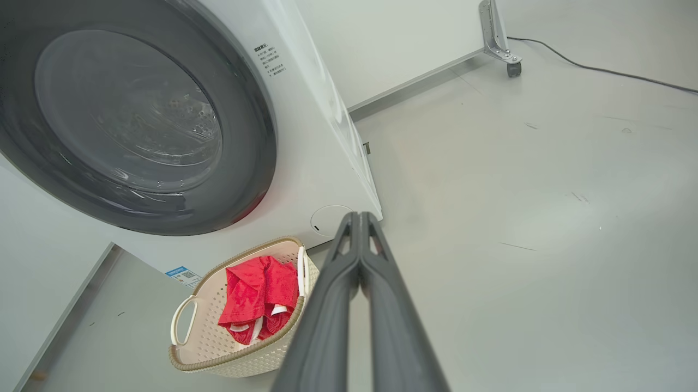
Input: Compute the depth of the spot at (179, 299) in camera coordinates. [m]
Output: Roughly 0.755 m from the viewpoint.
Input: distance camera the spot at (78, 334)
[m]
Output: Close to 0.843 m.
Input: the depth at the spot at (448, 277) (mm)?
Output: Looks like 475 mm.
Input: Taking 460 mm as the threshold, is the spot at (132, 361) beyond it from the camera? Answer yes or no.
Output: Yes
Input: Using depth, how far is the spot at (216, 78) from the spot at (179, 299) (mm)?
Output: 678 mm
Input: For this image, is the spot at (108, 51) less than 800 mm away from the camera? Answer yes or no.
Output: Yes
